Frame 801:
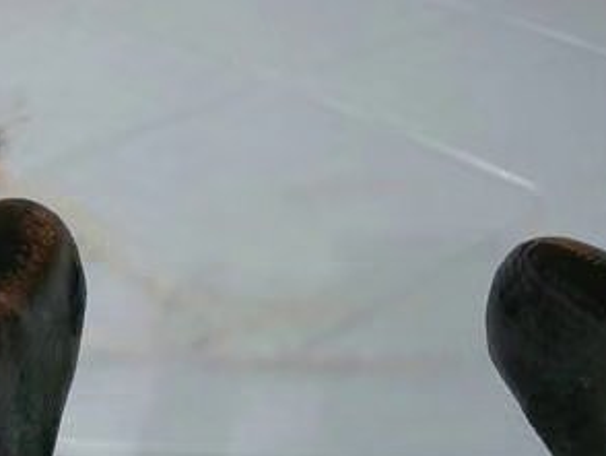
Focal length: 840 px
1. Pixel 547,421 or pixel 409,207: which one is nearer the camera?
pixel 547,421
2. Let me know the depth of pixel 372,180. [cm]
27.7 cm
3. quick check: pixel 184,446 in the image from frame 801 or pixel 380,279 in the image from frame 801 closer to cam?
pixel 184,446 in the image from frame 801
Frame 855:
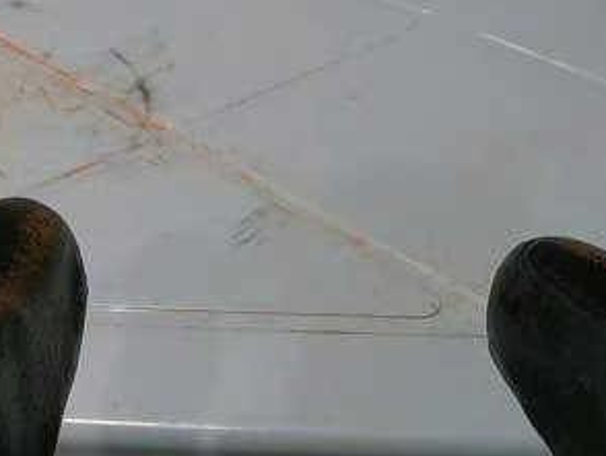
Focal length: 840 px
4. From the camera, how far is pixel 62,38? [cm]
28.8 cm
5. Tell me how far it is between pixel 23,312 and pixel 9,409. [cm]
0.9 cm
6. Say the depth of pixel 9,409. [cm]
7.3 cm
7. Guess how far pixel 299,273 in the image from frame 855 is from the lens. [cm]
20.5 cm
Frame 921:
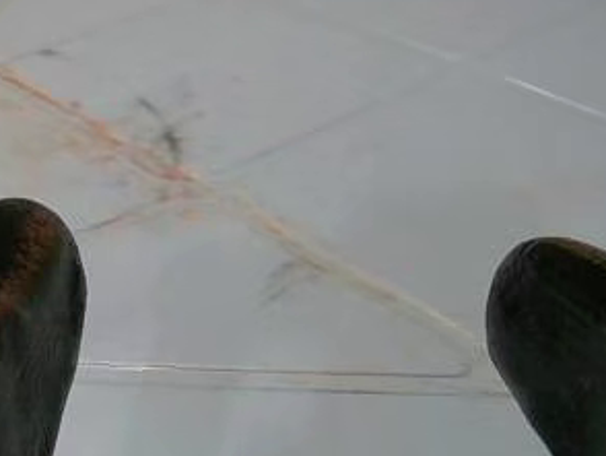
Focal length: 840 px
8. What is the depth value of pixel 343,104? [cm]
28.5 cm
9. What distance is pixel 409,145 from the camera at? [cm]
26.7 cm
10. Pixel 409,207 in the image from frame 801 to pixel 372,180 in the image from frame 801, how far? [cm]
1.8 cm
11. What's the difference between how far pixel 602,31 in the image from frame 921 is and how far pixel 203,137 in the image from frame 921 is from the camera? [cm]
6.3 cm
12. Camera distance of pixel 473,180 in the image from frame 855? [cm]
23.6 cm
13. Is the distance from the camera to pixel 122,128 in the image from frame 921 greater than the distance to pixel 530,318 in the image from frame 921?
yes
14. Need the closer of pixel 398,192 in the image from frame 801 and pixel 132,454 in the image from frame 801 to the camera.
pixel 132,454 in the image from frame 801
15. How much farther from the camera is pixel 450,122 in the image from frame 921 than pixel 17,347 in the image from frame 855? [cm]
20.1 cm
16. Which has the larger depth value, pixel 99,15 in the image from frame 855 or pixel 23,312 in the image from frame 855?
pixel 99,15 in the image from frame 855
